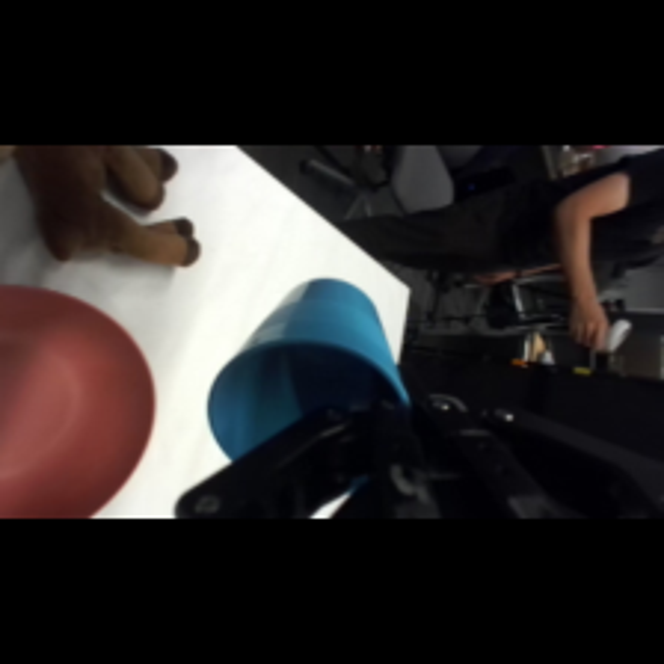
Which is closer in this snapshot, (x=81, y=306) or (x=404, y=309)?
(x=81, y=306)

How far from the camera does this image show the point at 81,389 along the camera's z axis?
29.5 centimetres

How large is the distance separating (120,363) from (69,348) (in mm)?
38

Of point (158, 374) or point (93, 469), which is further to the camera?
point (158, 374)

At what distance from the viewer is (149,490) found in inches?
13.55

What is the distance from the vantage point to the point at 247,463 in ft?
0.30

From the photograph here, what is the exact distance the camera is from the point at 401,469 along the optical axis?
0.08 meters

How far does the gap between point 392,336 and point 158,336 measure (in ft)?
1.45

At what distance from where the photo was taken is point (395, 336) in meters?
0.69

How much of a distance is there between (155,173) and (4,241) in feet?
0.40

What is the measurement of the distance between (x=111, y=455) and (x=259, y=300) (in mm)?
224

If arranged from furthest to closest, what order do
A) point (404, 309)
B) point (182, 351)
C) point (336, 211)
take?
1. point (336, 211)
2. point (404, 309)
3. point (182, 351)

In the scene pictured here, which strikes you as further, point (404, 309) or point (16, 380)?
point (404, 309)

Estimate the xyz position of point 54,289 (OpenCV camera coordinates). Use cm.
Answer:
(-22.2, -3.8, 28.6)

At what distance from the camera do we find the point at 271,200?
451 millimetres

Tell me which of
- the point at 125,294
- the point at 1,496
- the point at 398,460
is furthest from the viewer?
the point at 125,294

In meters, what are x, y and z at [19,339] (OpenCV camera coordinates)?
(-0.232, 0.002, 0.264)

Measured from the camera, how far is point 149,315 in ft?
1.12

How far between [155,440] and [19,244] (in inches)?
7.79

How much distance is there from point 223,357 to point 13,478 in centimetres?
19.7

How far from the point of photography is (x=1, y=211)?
26.1 cm

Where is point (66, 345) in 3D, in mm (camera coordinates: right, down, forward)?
(-211, 7, 283)

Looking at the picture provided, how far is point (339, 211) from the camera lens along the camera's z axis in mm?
1671
